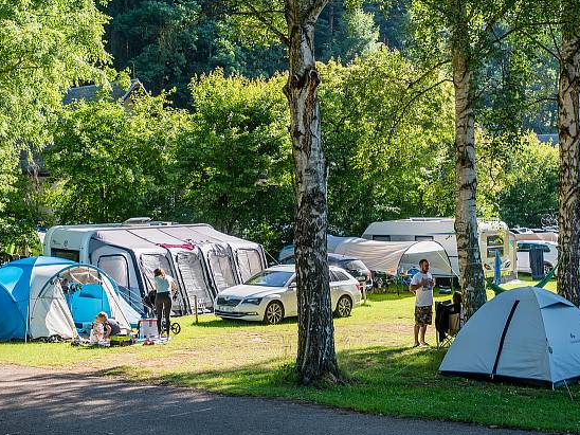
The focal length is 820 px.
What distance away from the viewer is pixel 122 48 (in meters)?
59.3

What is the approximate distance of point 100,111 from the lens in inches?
1113

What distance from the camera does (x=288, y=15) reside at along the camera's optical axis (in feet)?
39.9

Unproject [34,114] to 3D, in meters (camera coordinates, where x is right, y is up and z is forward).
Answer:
(-7.76, 3.12, 24.90)

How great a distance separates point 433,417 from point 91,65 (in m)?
24.5

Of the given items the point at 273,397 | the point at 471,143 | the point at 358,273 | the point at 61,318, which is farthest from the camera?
the point at 358,273

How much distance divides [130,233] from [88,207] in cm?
579

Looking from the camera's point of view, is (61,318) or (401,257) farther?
(401,257)

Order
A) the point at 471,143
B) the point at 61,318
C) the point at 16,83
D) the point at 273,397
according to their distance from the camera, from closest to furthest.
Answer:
the point at 273,397, the point at 471,143, the point at 61,318, the point at 16,83

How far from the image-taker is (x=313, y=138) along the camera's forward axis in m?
11.9

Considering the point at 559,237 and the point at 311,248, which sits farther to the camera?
the point at 559,237

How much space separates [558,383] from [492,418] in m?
2.44

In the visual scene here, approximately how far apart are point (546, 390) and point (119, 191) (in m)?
19.5

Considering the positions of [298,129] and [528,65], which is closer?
[298,129]

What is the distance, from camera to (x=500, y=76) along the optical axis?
15.0 metres

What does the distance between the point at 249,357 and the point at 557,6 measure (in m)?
8.09

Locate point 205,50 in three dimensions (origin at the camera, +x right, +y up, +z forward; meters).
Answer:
(-5.82, 11.55, 56.85)

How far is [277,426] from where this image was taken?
30.7ft

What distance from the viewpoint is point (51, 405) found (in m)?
10.6

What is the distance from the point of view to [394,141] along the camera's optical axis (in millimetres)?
17798

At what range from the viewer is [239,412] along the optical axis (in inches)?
402

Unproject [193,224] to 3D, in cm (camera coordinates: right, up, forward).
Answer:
(-309, -24, 2611)

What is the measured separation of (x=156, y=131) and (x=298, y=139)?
1841 cm
